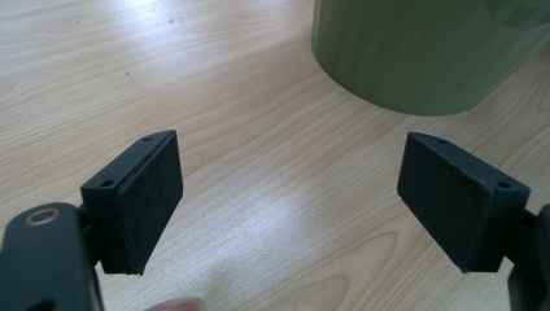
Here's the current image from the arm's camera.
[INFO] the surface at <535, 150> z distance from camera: 201 millimetres
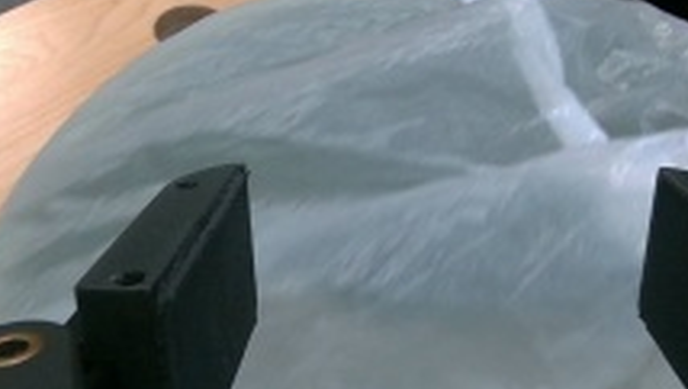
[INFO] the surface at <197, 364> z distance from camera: 86 millimetres
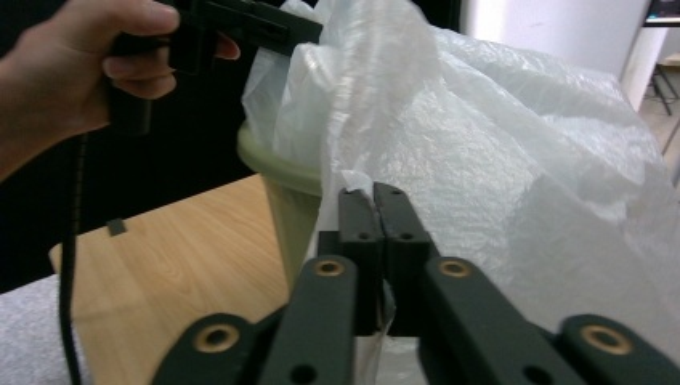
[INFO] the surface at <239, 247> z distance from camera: 443 millimetres
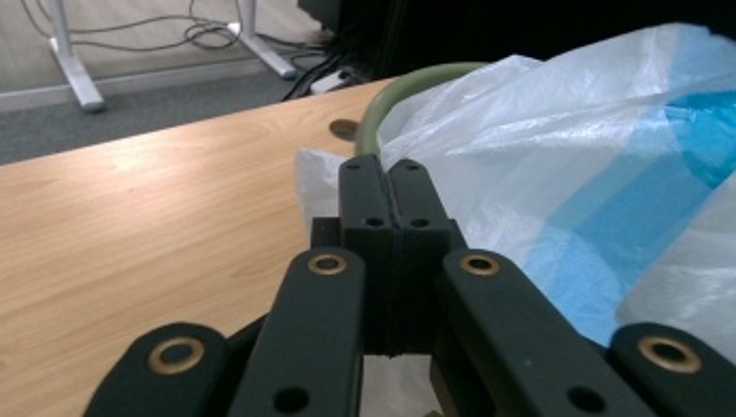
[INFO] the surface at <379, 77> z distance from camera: 1783 millimetres
